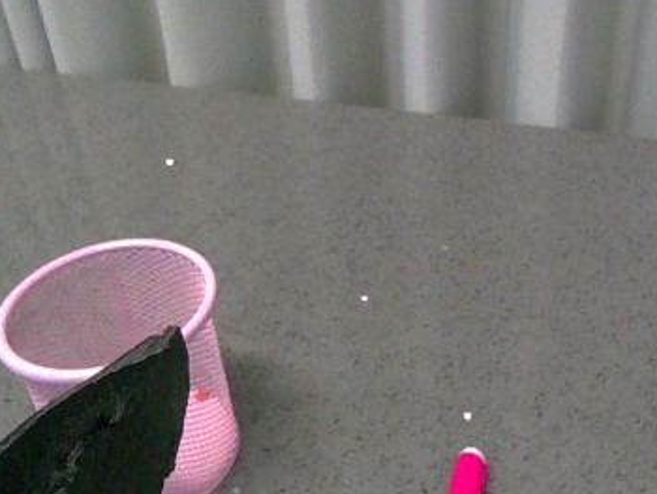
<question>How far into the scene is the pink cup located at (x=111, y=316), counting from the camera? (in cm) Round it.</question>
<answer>37</answer>
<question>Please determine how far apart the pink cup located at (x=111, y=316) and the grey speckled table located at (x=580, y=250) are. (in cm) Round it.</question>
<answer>30</answer>
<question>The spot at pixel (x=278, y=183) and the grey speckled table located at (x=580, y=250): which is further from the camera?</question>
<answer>spot at pixel (x=278, y=183)</answer>
